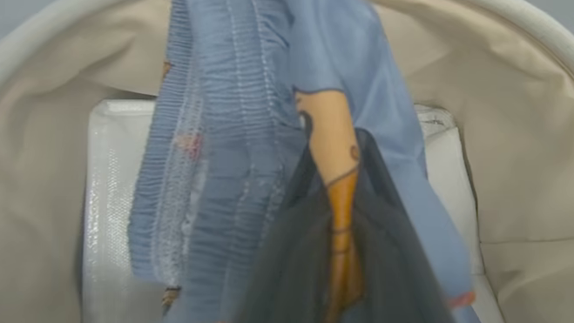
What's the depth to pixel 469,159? Approximately 11 inches
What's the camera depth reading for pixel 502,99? Approximately 9 inches
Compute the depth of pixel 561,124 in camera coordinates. Approximately 8 inches
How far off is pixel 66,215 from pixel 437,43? Approximately 9 inches
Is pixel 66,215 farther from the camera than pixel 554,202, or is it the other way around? Pixel 66,215
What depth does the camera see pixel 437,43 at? Approximately 9 inches
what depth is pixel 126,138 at Approximately 11 inches
